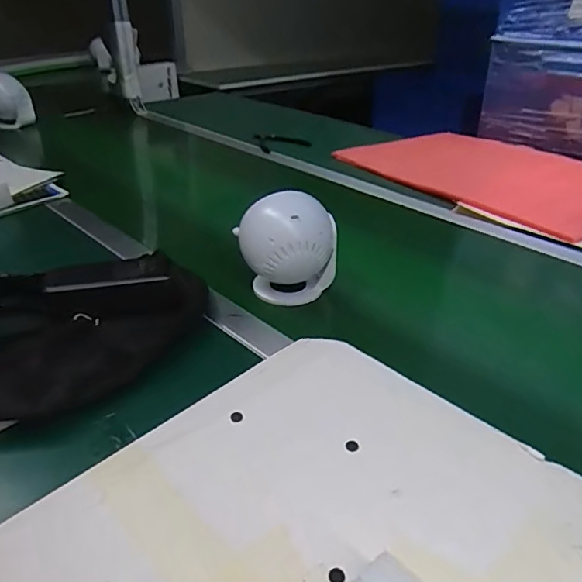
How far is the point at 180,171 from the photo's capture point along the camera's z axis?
1593 mm

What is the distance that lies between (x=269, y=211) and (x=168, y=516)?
32.4 cm

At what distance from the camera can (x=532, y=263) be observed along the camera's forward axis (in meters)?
1.23

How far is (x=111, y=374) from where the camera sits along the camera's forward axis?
46.6 centimetres

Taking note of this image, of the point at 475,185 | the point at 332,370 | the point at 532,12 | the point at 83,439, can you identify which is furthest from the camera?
the point at 532,12

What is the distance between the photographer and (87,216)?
0.86 meters

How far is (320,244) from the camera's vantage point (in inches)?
22.34

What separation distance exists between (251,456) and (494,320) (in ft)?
3.50

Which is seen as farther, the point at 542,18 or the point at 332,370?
the point at 542,18

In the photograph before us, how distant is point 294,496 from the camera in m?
0.38

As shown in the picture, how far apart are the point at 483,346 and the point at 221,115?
97.1cm

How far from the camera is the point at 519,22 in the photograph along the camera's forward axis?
1.06m

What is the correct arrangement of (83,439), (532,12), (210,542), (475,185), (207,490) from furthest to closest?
1. (532,12)
2. (475,185)
3. (83,439)
4. (207,490)
5. (210,542)

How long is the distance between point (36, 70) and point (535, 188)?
7.244ft

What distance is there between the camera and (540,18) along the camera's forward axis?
103.1cm

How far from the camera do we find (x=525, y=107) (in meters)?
1.12

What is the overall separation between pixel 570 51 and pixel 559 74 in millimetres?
46

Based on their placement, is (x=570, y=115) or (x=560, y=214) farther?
(x=570, y=115)

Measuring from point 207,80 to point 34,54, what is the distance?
0.95 metres

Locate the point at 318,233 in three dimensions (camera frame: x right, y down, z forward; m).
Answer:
(0.031, -0.063, 0.561)

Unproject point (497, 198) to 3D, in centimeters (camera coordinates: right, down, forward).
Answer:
(36.7, -16.5, 89.3)

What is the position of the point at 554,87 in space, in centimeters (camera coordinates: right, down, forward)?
(56.0, -43.0, 106.6)

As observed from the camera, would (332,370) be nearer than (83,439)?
No
